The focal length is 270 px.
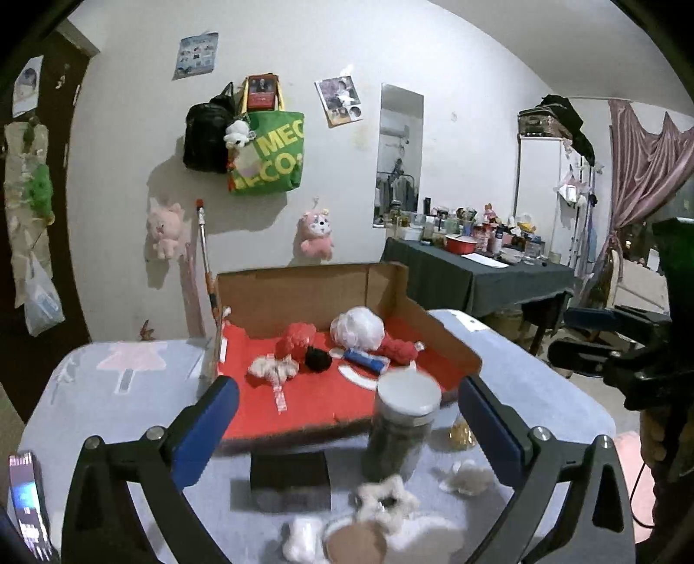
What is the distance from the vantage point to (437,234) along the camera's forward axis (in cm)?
133.3

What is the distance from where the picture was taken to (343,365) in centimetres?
42.4

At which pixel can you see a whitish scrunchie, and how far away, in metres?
[273,369], 0.368 metres

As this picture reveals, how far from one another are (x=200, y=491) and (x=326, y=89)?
152.0 centimetres

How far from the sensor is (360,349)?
45.6 centimetres

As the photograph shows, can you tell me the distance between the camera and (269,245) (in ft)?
4.140

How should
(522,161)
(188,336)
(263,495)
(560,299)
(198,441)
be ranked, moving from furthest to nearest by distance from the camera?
(522,161), (560,299), (188,336), (263,495), (198,441)

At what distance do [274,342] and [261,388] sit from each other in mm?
132

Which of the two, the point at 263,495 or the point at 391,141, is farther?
the point at 391,141

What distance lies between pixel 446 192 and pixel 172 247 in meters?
1.566

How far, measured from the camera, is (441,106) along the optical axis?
4.120 feet

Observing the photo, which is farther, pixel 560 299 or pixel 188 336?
pixel 560 299

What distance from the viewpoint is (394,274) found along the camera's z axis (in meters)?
0.532

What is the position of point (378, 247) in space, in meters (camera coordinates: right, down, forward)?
(0.176, -0.304, 1.493)

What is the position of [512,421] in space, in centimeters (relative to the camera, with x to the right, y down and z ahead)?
(5.4, 4.0, 6.9)

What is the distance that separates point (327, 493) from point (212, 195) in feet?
4.123

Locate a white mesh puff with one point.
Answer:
(358, 328)

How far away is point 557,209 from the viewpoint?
54.64 inches

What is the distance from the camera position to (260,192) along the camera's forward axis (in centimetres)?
103.4

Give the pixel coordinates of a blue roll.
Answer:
(365, 359)

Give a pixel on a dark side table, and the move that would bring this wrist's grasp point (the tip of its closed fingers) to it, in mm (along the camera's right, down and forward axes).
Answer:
(477, 278), offset (493, -122, 791)

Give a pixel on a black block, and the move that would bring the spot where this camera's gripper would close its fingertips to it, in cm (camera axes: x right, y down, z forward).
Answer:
(289, 473), offset (-4.8, 10.8, 5.4)

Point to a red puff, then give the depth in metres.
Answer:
[399,349], 0.431 metres
